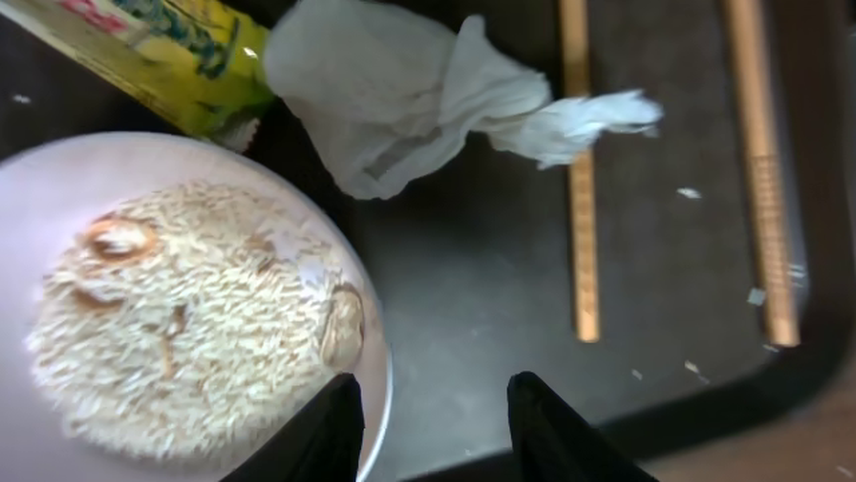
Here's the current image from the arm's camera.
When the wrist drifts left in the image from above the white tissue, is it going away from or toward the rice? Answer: toward
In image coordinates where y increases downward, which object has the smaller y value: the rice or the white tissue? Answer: the white tissue
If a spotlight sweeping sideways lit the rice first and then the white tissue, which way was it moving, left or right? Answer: right
